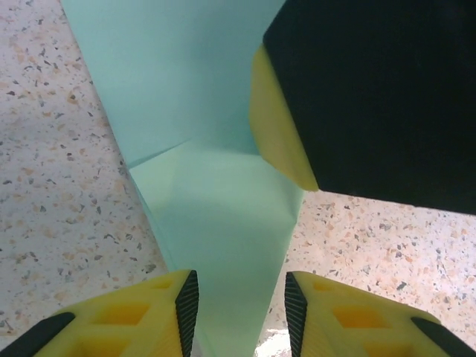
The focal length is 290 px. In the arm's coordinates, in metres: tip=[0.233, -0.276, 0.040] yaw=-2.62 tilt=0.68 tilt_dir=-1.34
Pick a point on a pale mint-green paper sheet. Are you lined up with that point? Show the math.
Pale mint-green paper sheet: at (169, 62)
Where the gripper would land if it went straight down: (225, 271)
Error right in the image: about -0.027 m
Error up in the image: about 0.093 m
Image right, in the arm's axes = (cos(yaw), sin(yaw)) = (cos(-2.62), sin(-2.62)) = (-0.867, -0.498)
Image up, in the arm's axes = (-sin(yaw), cos(yaw)) = (0.498, -0.867)
Move = error right * image right + error up * image up = -0.027 * (-0.867, -0.498) + 0.093 * (0.498, -0.867) = (0.070, -0.067) m
Target = tip + move = (0.233, -0.276) + (0.070, -0.067) = (0.303, -0.343) m
Length of the move = sqrt(0.070^2 + (-0.067)^2) = 0.097 m
Lined up (within 0.02 m)? 0.097 >= 0.02, so no
